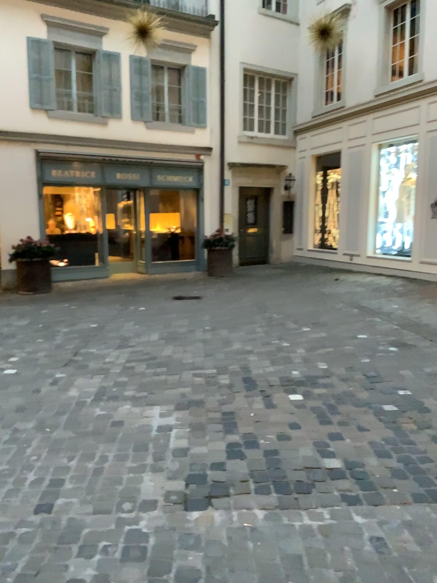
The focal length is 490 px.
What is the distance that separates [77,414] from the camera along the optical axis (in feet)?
10.7

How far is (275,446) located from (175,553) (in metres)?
1.03

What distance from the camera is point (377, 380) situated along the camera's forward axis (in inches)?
151

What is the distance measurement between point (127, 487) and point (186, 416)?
0.87 metres

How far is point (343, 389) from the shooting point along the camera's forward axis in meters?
3.68

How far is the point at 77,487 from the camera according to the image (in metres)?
2.42

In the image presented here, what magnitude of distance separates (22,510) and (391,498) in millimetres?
1738

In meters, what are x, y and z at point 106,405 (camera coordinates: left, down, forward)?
(0.78, 0.84, 3.42)

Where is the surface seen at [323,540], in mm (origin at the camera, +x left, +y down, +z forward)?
(-441, 1064, 2033)

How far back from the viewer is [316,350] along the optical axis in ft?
15.2

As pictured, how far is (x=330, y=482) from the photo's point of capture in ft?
8.07

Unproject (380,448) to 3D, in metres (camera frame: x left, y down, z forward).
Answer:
(-0.94, 0.94, 2.80)

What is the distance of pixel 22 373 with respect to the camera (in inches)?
162

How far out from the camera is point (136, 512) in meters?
2.22

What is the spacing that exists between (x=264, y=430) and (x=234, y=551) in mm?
1110

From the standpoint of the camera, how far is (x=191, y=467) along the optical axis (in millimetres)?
2615
